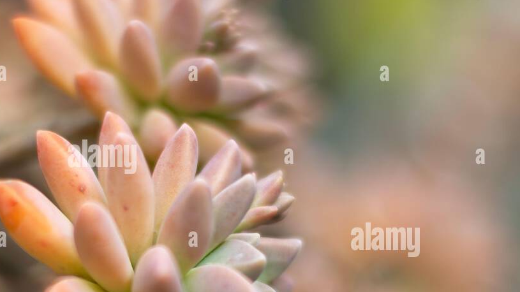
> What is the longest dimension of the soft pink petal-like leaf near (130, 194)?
2.6 cm
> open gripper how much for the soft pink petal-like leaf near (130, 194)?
0.8 cm
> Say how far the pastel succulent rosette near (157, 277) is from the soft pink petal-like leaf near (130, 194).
1.8 cm
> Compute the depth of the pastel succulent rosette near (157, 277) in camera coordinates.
18.3 cm
